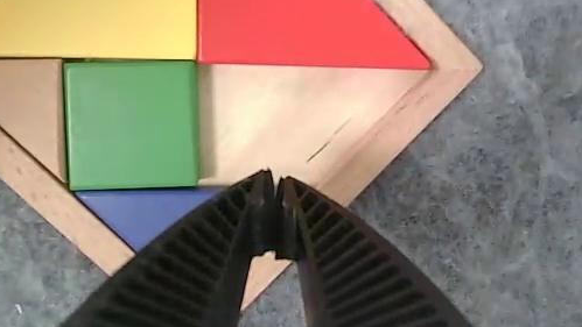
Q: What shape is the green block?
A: Roughly square
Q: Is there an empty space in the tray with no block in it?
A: Yes, there is
Q: How broad is the green square seen at (131, 123)? I need it in cm. Just the number.
A: 4
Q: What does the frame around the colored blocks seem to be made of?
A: The frame seems to be made of light-colored wood.
